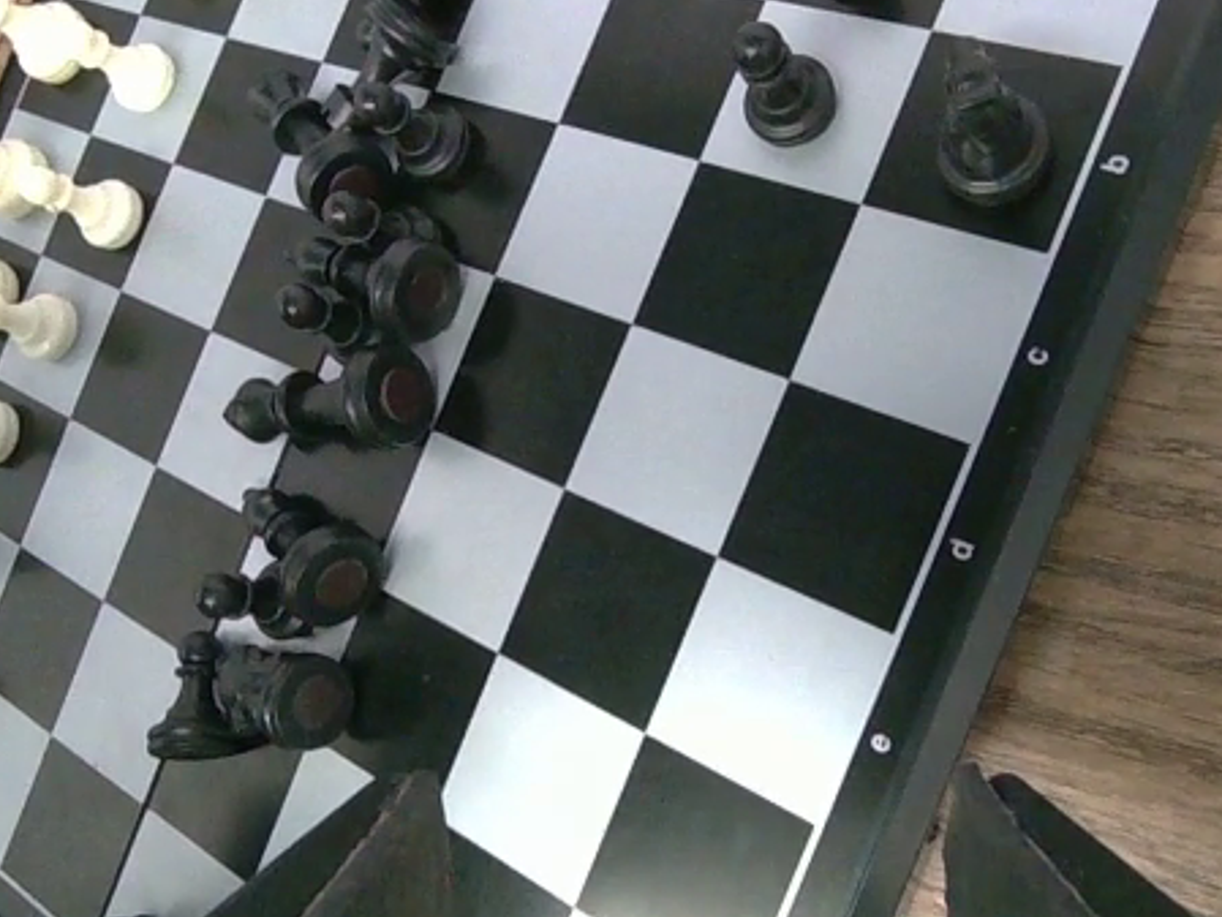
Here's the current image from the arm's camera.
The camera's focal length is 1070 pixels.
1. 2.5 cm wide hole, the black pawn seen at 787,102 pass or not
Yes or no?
yes
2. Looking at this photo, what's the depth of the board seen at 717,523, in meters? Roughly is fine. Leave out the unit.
0.18
